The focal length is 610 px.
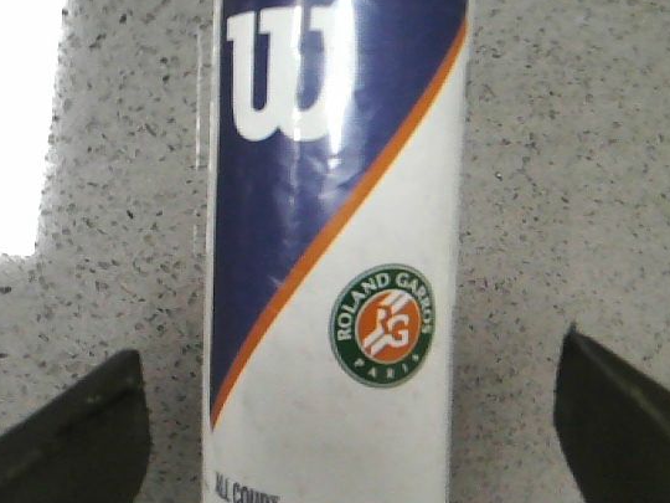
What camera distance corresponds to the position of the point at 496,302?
9.49 inches

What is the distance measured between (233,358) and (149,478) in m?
0.086

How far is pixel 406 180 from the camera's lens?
0.461 feet

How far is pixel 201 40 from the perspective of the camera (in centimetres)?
19.6

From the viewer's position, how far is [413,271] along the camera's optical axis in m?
0.145

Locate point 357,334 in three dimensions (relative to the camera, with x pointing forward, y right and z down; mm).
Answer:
(143, 5, 19)

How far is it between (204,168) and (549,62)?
139 millimetres

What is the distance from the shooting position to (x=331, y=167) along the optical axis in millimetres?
136

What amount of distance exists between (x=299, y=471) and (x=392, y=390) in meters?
0.029

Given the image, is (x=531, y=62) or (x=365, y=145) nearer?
(x=365, y=145)

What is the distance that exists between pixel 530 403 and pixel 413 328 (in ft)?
0.416

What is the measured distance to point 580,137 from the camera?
0.244 m

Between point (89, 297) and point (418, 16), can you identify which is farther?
point (89, 297)

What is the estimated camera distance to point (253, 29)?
136 mm

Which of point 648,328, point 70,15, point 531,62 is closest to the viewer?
point 70,15

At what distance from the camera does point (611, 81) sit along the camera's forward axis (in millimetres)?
245

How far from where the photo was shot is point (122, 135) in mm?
193

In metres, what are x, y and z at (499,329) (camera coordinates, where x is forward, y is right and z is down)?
(0.243, 0.065, 0.031)

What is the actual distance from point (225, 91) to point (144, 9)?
0.068 meters

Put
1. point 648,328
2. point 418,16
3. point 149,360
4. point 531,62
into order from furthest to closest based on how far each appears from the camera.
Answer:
point 648,328 > point 531,62 > point 149,360 > point 418,16

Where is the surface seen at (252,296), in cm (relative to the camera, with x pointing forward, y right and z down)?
(14.4, -1.9, 1.0)

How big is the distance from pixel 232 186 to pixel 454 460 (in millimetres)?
155
